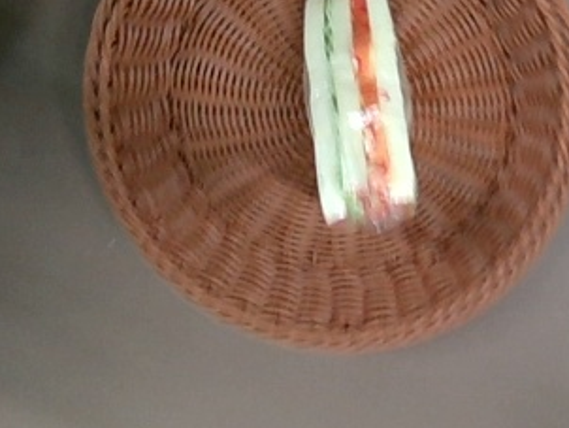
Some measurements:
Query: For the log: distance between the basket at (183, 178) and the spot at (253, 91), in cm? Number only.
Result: 7.6
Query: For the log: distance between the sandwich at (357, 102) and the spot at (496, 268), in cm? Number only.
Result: 13.9
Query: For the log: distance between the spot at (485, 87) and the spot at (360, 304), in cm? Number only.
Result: 16.1
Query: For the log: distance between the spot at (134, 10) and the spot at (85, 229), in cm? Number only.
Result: 16.3
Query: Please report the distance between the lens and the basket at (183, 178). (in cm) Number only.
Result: 49.6
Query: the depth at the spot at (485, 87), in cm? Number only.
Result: 44.5
